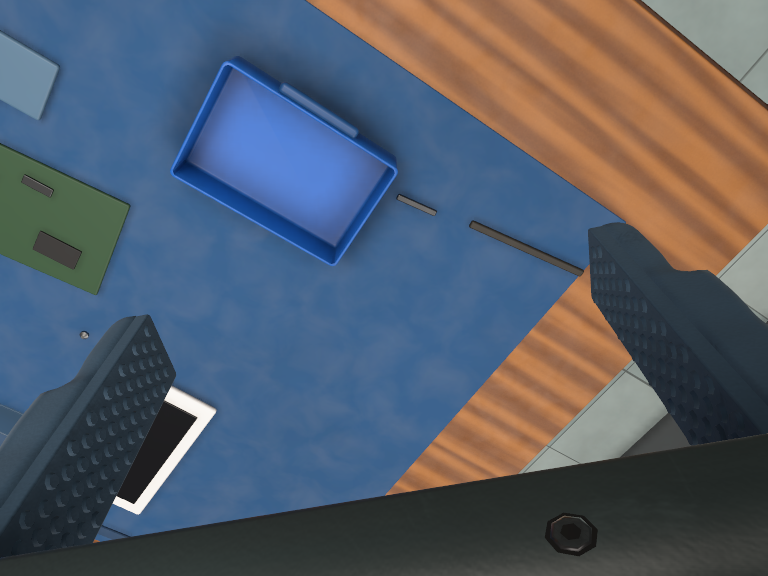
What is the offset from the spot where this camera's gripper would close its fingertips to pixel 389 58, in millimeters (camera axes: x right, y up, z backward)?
(9, 217, -399)

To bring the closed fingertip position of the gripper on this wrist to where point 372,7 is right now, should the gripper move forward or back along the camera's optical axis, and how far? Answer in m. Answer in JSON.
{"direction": "forward", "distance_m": 0.381}

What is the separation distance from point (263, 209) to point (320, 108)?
0.423ft

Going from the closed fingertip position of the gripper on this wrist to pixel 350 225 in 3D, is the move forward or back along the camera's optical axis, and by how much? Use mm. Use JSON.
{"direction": "forward", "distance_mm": 469}

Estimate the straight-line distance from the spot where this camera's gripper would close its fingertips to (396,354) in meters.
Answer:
0.55

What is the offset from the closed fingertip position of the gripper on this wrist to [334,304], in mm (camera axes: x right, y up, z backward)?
(-52, -14, -517)

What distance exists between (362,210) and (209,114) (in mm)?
173

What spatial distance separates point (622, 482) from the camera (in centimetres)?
6.0

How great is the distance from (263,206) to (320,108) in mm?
130

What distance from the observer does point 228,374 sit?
0.71 meters

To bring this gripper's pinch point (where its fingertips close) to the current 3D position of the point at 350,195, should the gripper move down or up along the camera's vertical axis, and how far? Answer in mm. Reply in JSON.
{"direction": "up", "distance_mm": 99}

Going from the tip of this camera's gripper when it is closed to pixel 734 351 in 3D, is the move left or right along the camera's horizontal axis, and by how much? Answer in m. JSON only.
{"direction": "right", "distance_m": 0.058}

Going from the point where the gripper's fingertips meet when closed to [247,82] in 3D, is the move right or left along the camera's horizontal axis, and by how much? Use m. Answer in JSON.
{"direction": "left", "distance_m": 0.124}

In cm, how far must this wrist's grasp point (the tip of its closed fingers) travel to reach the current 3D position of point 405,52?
45.7

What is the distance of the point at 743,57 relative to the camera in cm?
125.2

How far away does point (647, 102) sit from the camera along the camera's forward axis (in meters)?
0.57

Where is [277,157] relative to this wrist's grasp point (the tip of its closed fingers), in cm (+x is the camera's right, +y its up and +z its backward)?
(-10.2, 13.4, -43.7)

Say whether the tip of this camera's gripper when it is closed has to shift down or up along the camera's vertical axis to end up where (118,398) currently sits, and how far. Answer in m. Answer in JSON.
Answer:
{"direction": "down", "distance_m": 0.020}

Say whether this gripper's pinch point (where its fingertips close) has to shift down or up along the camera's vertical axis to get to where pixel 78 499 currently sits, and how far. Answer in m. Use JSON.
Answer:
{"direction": "down", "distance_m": 0.035}

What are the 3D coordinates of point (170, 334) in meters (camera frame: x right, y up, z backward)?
(-0.246, -0.054, -0.686)
